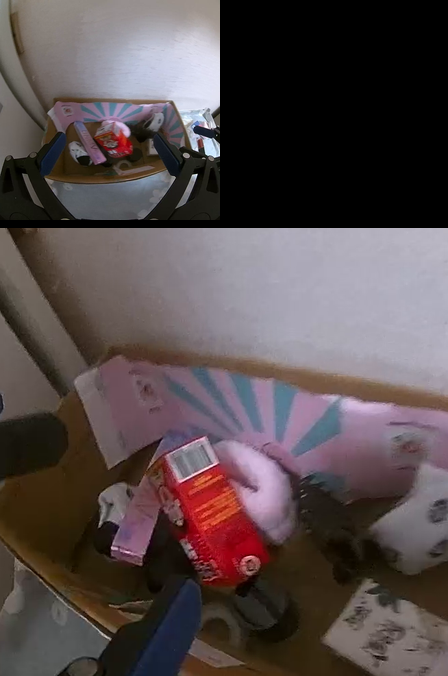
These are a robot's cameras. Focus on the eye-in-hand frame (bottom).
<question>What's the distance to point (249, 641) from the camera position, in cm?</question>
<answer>25 cm.</answer>
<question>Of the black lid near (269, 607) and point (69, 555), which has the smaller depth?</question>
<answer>The black lid near (269, 607).</answer>
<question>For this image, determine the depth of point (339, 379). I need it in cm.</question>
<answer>22 cm.</answer>
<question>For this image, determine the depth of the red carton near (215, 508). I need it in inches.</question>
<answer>9 in.</answer>
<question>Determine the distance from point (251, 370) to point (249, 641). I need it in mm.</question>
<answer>169 mm.</answer>
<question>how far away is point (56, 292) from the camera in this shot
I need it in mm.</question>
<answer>329 mm.</answer>
